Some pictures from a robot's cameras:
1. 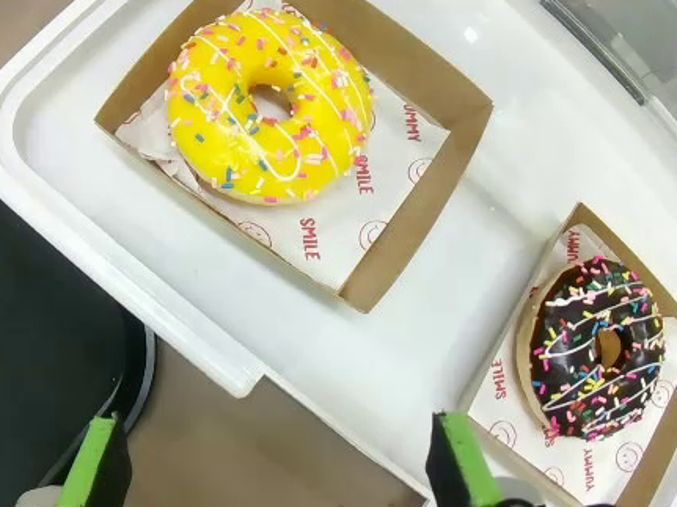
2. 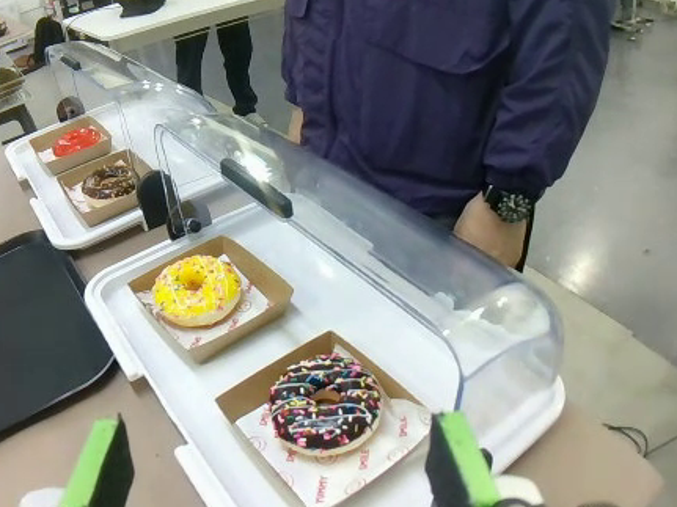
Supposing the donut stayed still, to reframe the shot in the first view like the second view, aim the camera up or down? Up
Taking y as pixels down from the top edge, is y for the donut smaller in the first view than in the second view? Yes
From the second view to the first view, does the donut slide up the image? Yes
